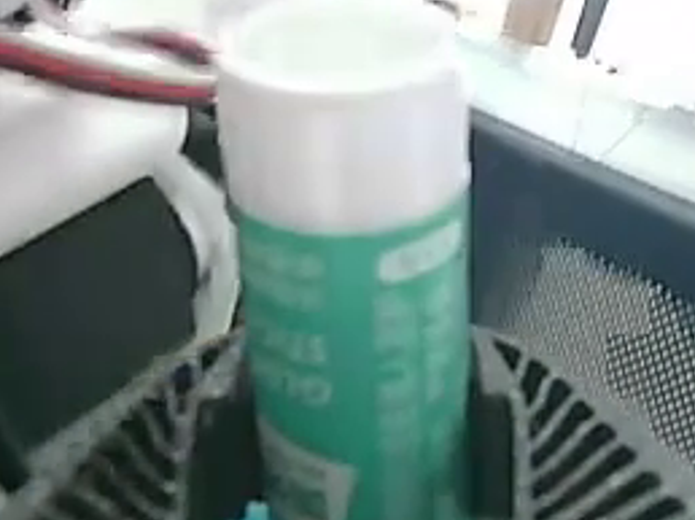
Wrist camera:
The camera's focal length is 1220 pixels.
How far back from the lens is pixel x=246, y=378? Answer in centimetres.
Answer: around 12 cm
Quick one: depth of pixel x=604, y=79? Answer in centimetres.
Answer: around 289 cm
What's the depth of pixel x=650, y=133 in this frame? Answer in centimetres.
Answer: around 279 cm
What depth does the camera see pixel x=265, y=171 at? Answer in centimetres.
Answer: around 11 cm
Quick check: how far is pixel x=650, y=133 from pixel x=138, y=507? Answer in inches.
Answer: around 110 in
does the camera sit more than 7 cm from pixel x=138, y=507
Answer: yes
